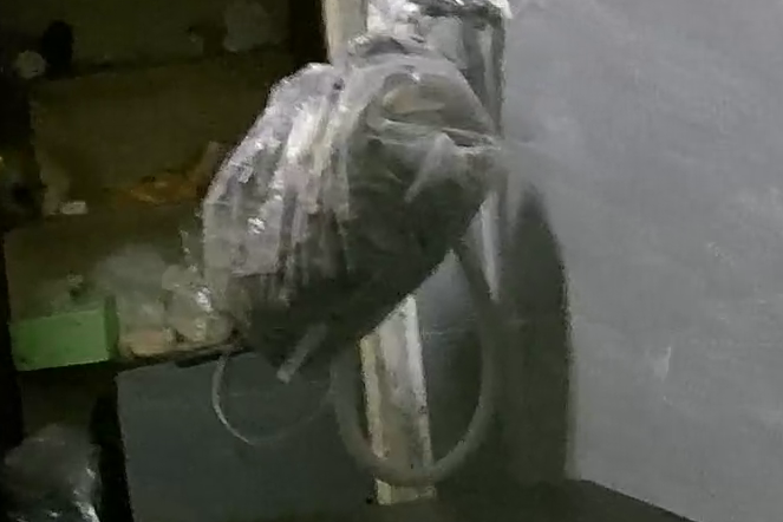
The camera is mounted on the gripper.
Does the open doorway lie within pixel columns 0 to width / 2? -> Yes
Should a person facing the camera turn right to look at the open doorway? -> Yes
